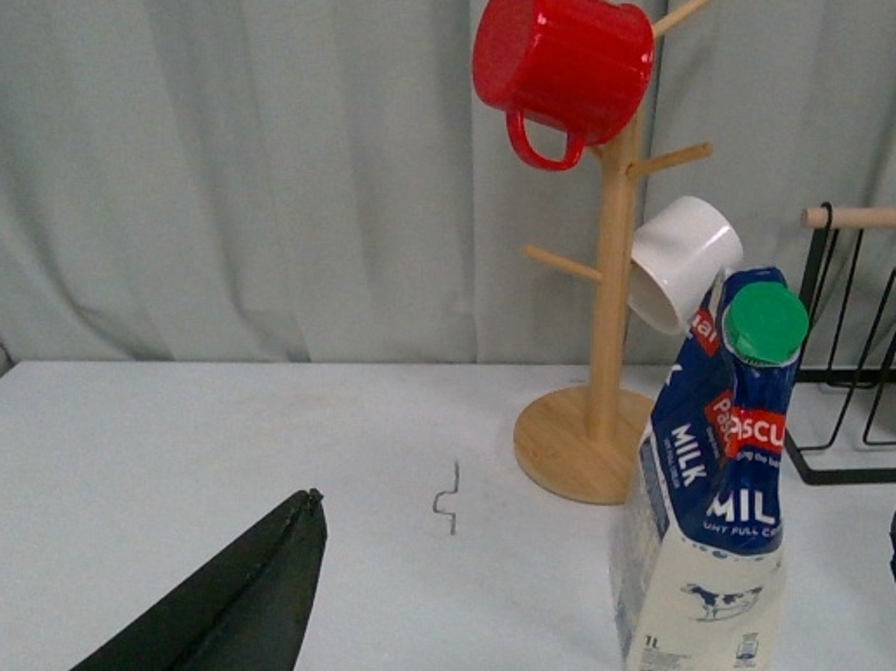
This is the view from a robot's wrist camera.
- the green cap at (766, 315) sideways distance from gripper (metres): 0.078 to the right
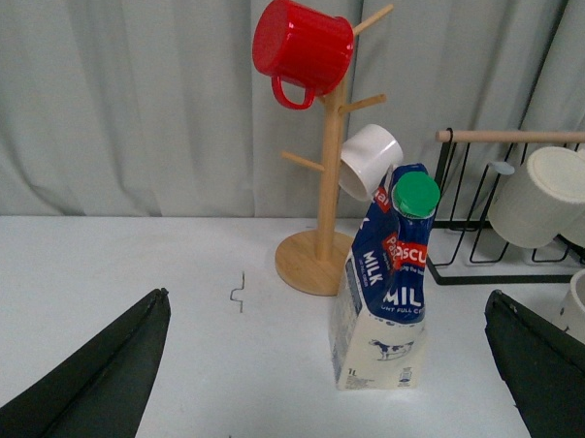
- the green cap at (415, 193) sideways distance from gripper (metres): 0.078 to the right
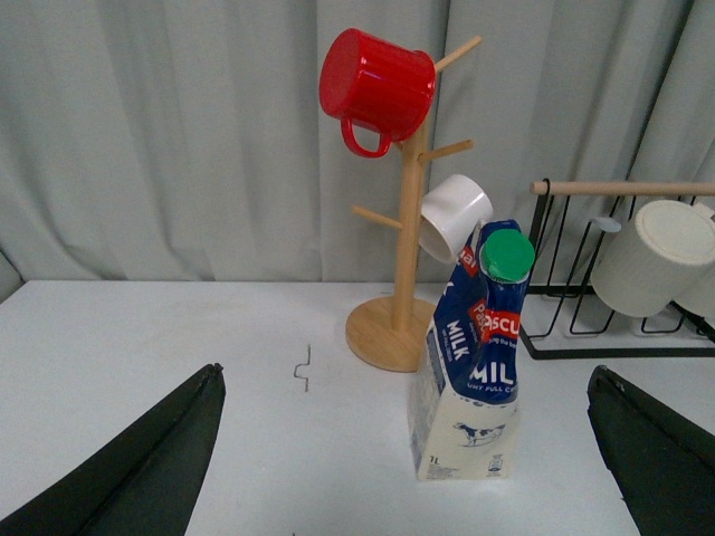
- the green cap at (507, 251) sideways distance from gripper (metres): 0.079 to the right
